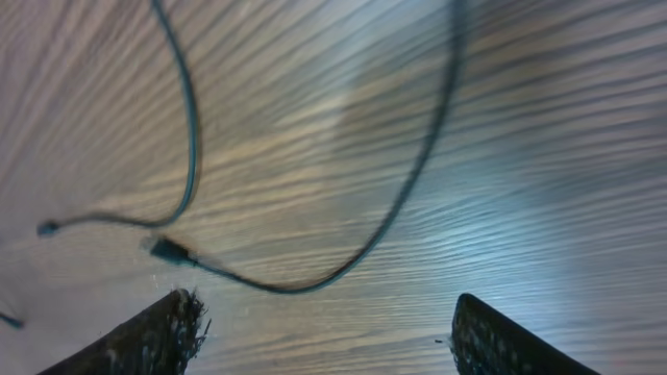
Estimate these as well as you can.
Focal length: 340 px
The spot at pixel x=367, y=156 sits 18 centimeters from the camera.
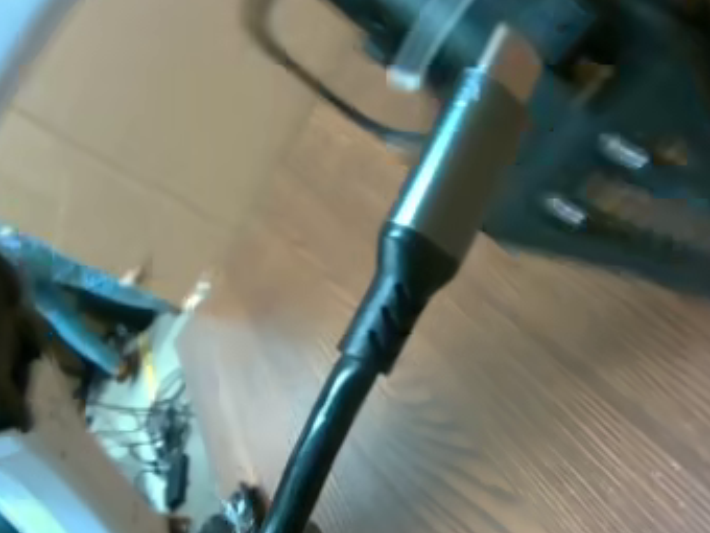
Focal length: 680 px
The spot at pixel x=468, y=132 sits 9 centimeters from the camera.
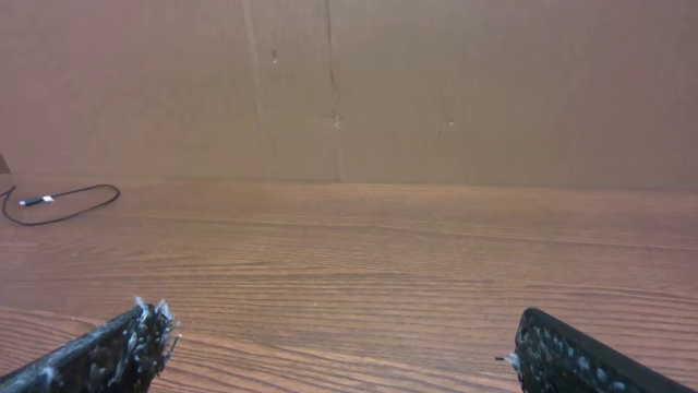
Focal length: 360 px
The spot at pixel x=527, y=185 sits 59 centimeters from the camera.
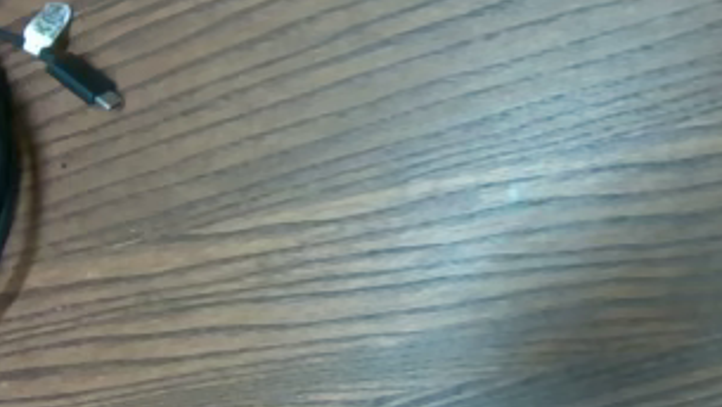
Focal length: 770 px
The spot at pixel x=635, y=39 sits 25 centimeters from the camera.
